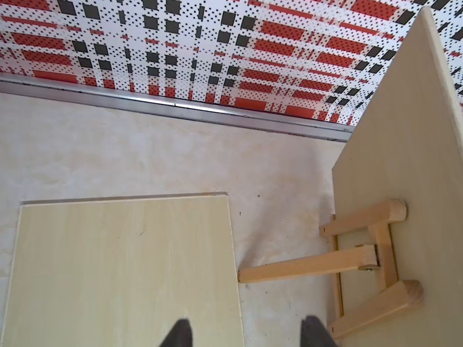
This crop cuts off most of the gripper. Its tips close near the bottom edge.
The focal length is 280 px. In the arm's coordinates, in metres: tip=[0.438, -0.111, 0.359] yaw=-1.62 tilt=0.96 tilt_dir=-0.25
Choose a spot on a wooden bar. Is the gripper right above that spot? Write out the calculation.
Wooden bar: pixel (332, 262)
Going straight down, the gripper lands at: (180, 328)
Error right in the image ≈ 0.142 m
Error up in the image ≈ 0.058 m
Image right, in the arm's axes = (cos(yaw), sin(yaw)) = (cos(-1.62), sin(-1.62)) = (-0.049, -0.999)
Image up, in the arm's axes = (-sin(yaw), cos(yaw)) = (0.999, -0.049)
Move = error right × image right + error up × image up = 0.142 × (-0.049, -0.999) + 0.058 × (0.999, -0.049) = (0.051, -0.145) m
New position = tip + move = (0.438, -0.111) + (0.051, -0.145) = (0.489, -0.256) m
Length of the move = √(0.051² + (-0.145)²) = 0.154 m
Lined up (within 0.02 m)? 0.154 ≥ 0.02, so no
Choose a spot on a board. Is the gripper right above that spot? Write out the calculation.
Board: pixel (119, 267)
Going straight down, the gripper lands at: (180, 328)
Error right in the image ≈ -0.092 m
Error up in the image ≈ 0.073 m
Image right, in the arm's axes = (cos(yaw), sin(yaw)) = (cos(-1.62), sin(-1.62)) = (-0.049, -0.999)
Image up, in the arm's axes = (-sin(yaw), cos(yaw)) = (0.999, -0.049)
Move = error right × image right + error up × image up = -0.092 × (-0.049, -0.999) + 0.073 × (0.999, -0.049) = (0.077, 0.088) m
New position = tip + move = (0.438, -0.111) + (0.077, 0.088) = (0.515, -0.023) m
Length of the move = √(0.077² + 0.088²) = 0.117 m
Lined up (within 0.02 m)? 0.117 ≥ 0.02, so no
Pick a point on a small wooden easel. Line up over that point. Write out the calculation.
Small wooden easel: pixel (401, 295)
Going straight down, the gripper lands at: (180, 328)
Error right in the image ≈ 0.157 m
Error up in the image ≈ 0.023 m
Image right, in the arm's axes = (cos(yaw), sin(yaw)) = (cos(-1.62), sin(-1.62)) = (-0.049, -0.999)
Image up, in the arm's axes = (-sin(yaw), cos(yaw)) = (0.999, -0.049)
Move = error right × image right + error up × image up = 0.157 × (-0.049, -0.999) + 0.023 × (0.999, -0.049) = (0.015, -0.158) m
New position = tip + move = (0.438, -0.111) + (0.015, -0.158) = (0.453, -0.269) m
Length of the move = √(0.015² + (-0.158)²) = 0.159 m
Lined up before the move (within 0.02 m)? 0.159 ≥ 0.02, so no
